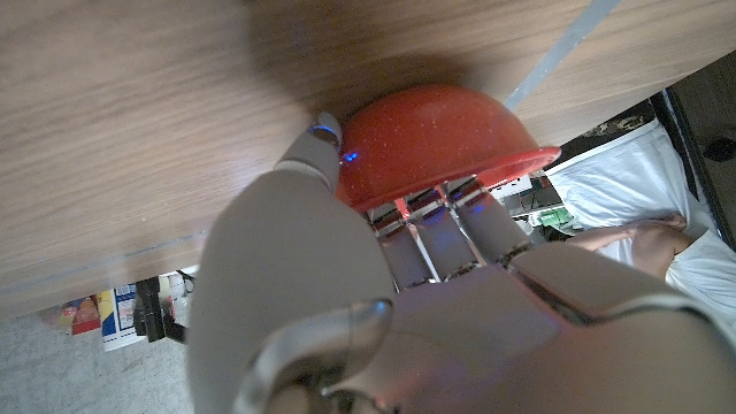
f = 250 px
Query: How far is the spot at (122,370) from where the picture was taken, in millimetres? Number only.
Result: 1053
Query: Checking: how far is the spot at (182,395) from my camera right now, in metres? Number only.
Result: 1.302
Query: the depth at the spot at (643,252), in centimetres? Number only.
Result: 90.9
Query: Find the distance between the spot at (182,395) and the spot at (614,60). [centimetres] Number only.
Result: 184.2
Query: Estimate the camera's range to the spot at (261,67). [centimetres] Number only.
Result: 9.9
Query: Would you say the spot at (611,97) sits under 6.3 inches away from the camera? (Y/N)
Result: N
